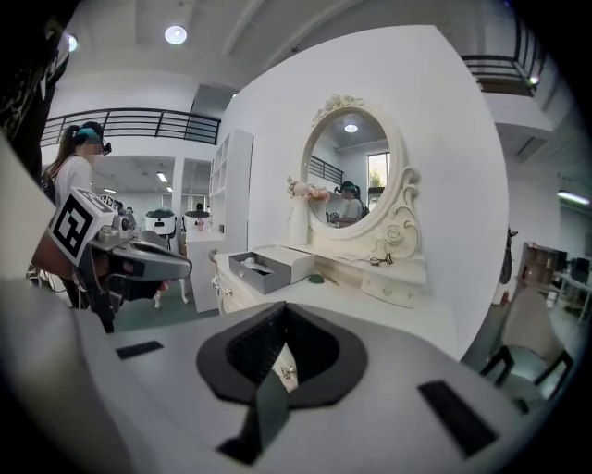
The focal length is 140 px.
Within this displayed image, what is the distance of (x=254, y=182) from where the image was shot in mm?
1286

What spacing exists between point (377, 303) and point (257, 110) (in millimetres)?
1929

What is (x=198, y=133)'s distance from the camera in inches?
104.31

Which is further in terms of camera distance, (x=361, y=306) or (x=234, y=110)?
(x=234, y=110)

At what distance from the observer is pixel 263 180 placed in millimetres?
1146

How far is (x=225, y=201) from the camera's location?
49.46 inches

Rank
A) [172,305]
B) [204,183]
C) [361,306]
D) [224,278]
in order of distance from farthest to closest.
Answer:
[204,183]
[172,305]
[224,278]
[361,306]

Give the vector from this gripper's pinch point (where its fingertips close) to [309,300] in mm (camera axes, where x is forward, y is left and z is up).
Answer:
(255, -62, -123)

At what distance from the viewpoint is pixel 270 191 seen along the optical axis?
3.428 ft

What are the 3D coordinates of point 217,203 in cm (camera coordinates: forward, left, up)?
(169.1, 93.7, 43.8)

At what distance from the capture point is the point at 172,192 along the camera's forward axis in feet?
8.31

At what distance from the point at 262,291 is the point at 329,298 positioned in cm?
19.4

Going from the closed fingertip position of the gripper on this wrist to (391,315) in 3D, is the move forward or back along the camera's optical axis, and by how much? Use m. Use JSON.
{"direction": "forward", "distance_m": 0.174}

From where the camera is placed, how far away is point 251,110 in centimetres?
137.6

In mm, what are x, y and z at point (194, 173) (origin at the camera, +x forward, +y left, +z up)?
(3148, 2538, 1693)

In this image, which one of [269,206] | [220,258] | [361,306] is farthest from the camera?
[269,206]

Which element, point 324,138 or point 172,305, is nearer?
point 324,138

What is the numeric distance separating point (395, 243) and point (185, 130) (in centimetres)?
444.3

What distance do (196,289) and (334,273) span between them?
1326mm

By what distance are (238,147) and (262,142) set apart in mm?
280

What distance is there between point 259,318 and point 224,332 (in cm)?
2.4

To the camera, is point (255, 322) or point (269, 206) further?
point (269, 206)

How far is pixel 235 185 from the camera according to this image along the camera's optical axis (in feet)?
4.23

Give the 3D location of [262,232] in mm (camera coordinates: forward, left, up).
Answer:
(1186, 233, 32)

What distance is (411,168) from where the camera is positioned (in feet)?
1.11

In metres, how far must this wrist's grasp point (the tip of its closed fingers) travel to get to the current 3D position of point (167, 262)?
0.16

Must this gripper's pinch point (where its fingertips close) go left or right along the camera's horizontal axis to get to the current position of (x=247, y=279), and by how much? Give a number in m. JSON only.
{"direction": "left", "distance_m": 0.127}
